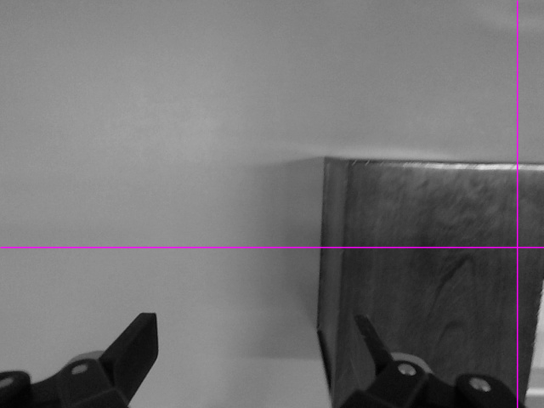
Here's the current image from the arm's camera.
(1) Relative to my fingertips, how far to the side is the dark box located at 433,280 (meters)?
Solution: 0.212 to the right
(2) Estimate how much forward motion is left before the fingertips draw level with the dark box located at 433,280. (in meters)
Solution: 0.248
